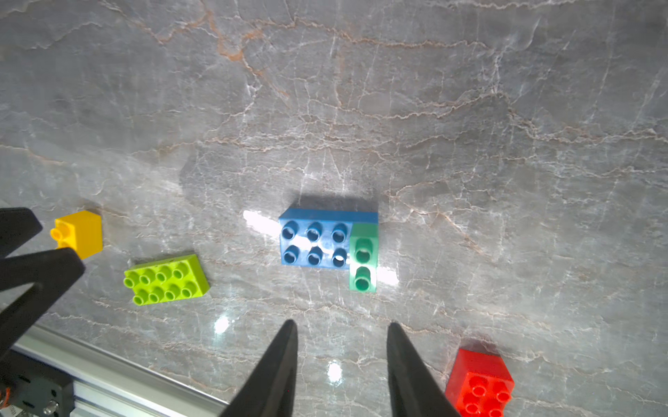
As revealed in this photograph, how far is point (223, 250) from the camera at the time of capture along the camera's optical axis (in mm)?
185

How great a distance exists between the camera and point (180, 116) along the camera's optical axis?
16.0 cm

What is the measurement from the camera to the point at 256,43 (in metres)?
0.141

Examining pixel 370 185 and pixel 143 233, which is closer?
pixel 370 185

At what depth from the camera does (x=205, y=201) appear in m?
0.175

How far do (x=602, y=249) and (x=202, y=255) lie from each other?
0.912 feet

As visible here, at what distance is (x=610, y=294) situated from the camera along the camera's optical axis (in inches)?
6.05

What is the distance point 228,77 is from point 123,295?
0.687ft

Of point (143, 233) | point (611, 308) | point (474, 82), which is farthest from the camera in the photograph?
point (143, 233)

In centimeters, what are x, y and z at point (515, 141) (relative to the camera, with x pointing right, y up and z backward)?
(10.2, 3.3, -13.7)

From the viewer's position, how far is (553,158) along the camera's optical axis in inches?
5.38

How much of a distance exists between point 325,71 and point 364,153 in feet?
0.168

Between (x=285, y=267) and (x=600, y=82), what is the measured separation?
0.712 ft

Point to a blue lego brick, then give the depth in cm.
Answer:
(314, 240), 14.6 cm

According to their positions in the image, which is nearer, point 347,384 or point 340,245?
point 340,245

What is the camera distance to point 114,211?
0.189m

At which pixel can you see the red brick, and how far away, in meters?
[479,383], 0.162 meters

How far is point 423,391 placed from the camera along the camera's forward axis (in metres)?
0.063

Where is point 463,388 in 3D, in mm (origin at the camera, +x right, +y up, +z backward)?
(88, -124, -167)
